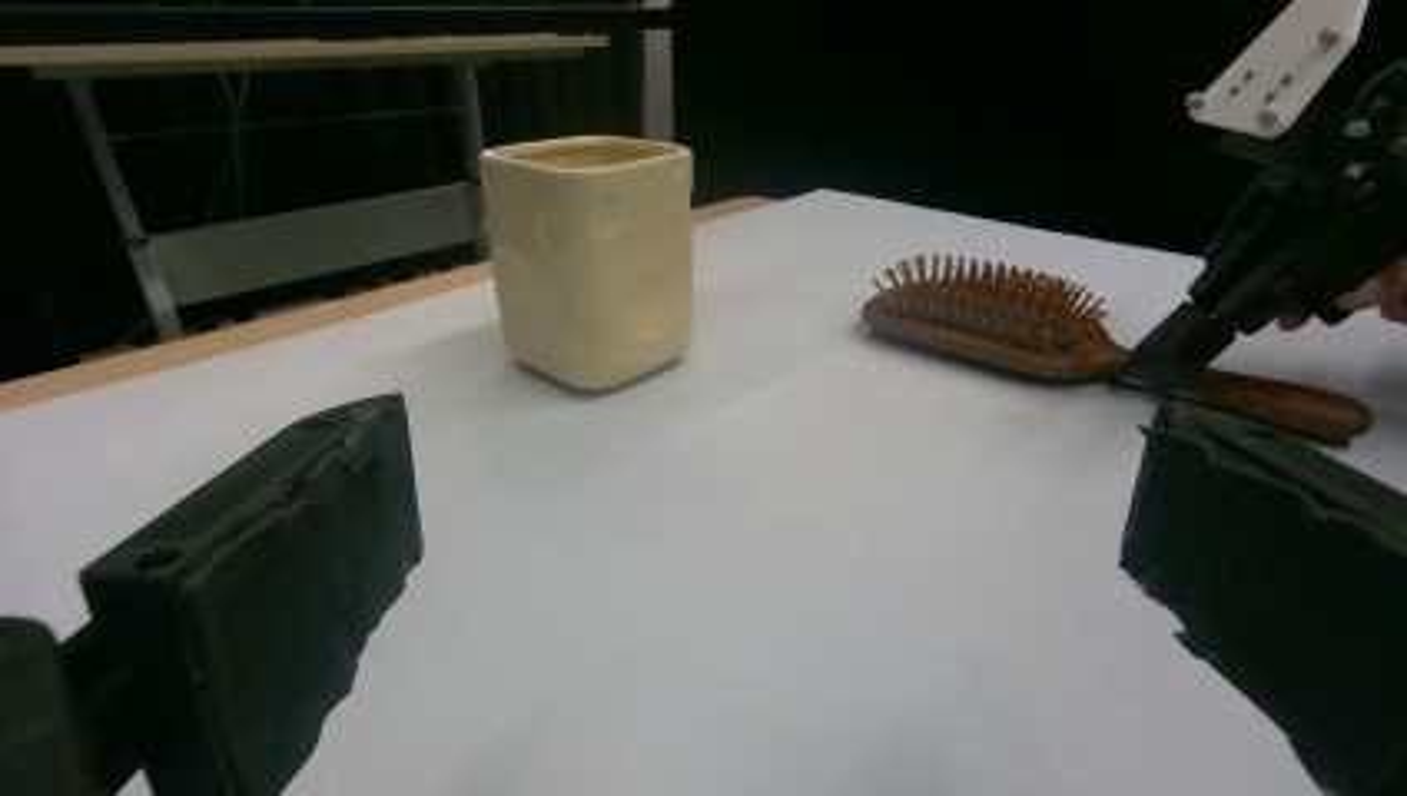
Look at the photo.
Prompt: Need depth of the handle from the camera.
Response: 32 centimeters

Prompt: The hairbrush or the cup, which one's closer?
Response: The cup

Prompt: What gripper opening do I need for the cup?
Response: 10 centimeters

